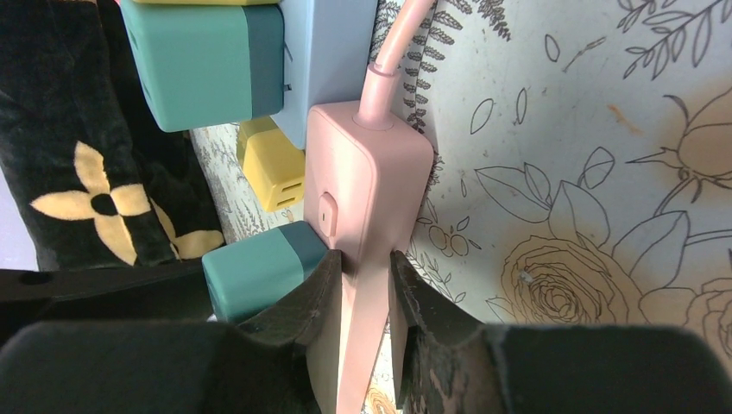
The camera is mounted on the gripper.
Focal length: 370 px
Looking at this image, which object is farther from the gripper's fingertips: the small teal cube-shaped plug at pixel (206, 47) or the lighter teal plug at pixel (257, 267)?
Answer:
The small teal cube-shaped plug.
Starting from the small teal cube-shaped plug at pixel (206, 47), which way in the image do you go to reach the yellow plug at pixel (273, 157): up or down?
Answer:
Down.
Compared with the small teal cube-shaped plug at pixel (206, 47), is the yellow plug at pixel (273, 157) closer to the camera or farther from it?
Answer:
Farther.
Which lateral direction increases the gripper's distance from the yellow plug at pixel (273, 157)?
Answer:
Right.
